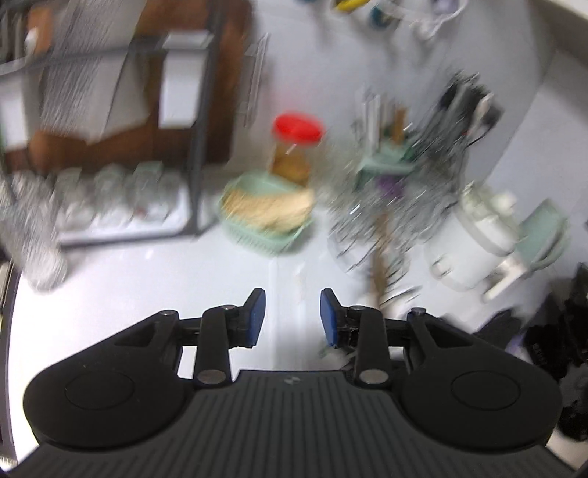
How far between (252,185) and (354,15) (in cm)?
37.9

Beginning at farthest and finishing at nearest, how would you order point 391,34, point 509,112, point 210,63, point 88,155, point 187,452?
point 509,112
point 391,34
point 88,155
point 210,63
point 187,452

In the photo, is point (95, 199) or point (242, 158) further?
point (242, 158)

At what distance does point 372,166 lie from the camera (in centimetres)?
52.8

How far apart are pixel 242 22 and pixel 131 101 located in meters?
0.209

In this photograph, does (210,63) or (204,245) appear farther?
(204,245)

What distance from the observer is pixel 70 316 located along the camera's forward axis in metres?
0.267

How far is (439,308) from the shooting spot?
0.473m

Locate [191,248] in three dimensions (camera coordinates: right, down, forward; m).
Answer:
(-0.162, 0.025, 0.414)

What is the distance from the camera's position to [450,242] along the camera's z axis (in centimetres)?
50.9

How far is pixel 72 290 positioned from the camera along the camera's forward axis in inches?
11.52

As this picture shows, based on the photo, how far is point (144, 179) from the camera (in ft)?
1.212

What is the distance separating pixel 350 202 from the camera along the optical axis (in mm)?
469

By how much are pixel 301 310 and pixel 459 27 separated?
720 mm

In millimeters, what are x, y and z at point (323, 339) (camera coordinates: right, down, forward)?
(43, 151, 369)

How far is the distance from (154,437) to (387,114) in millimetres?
654

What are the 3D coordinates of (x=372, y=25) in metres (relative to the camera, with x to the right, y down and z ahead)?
(0.151, -0.396, 0.402)

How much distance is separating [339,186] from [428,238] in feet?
0.928

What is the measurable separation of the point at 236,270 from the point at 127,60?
32.8 cm

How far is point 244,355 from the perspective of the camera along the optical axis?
32.2 centimetres

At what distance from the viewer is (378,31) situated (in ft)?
1.358

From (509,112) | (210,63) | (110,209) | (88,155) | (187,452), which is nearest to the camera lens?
(187,452)
